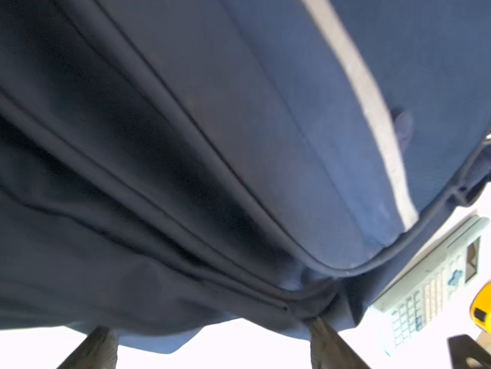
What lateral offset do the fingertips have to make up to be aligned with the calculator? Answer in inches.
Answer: Something like 8.0 in to the right.
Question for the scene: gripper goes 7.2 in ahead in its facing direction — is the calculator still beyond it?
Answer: no
